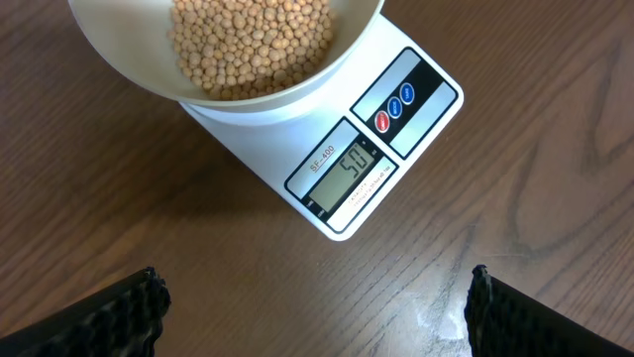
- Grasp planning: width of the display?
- 0.7 inches
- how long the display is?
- 2.1 inches
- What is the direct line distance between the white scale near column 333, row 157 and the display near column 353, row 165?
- 0.6 inches
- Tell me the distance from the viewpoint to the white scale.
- 9.3 inches
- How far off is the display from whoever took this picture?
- 9.4 inches
